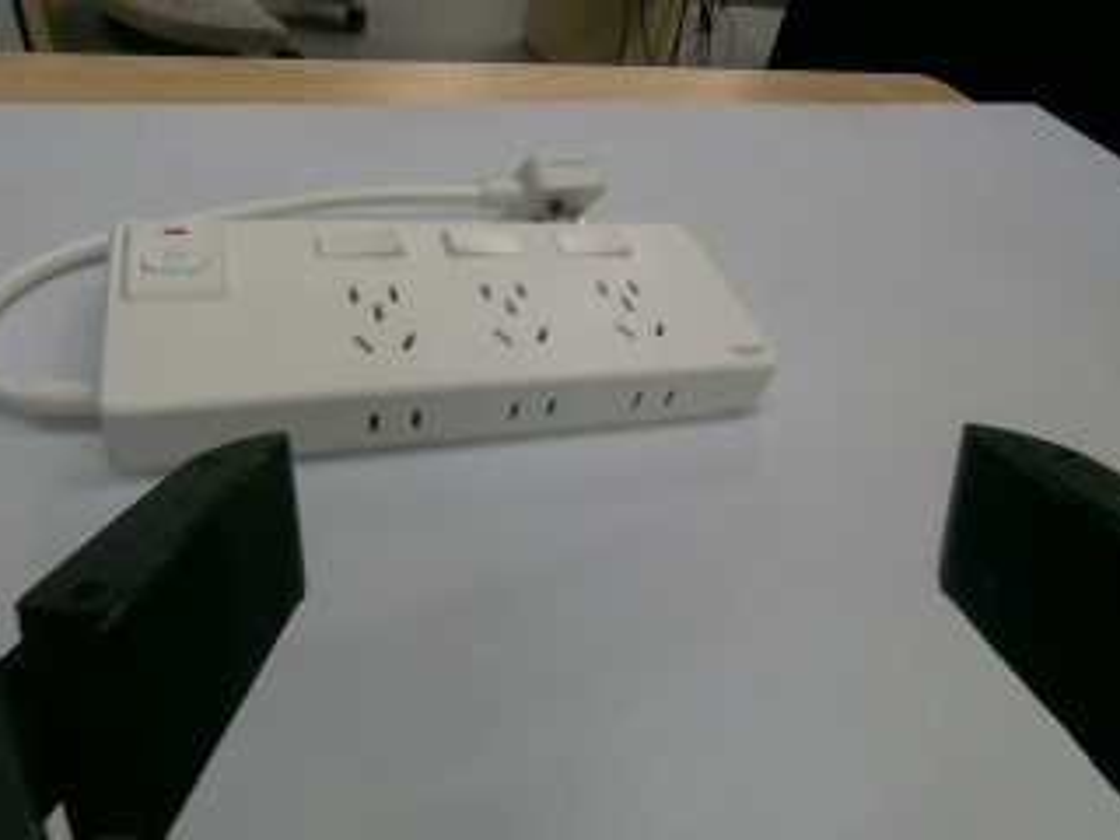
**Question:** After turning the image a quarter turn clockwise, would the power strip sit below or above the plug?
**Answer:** above

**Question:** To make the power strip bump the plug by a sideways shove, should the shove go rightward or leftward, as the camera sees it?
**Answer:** rightward

